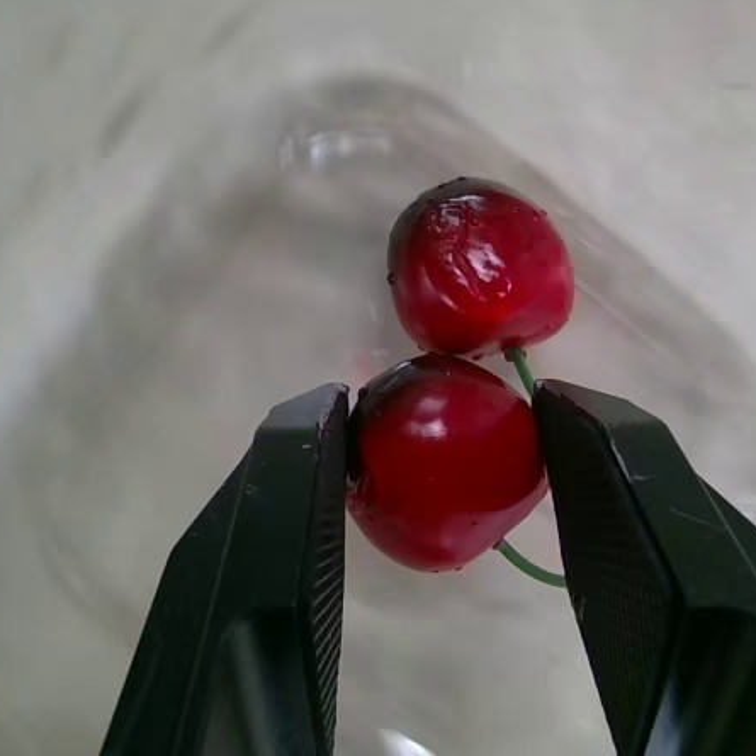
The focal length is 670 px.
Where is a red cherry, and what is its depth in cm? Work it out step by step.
Pixel: (445, 466)
Opposite edges: (364, 532), (508, 388)
Size in pixels = √((508 − 364)² + (532 − 388)²) = 204 px
Real size ≈ 3.0 cm
Depth = focal length × real size ÷ size in pixels = 670 × 3.0 ÷ 204 = 9.9 cm
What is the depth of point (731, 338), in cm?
13.8
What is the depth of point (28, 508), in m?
0.12
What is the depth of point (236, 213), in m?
0.12
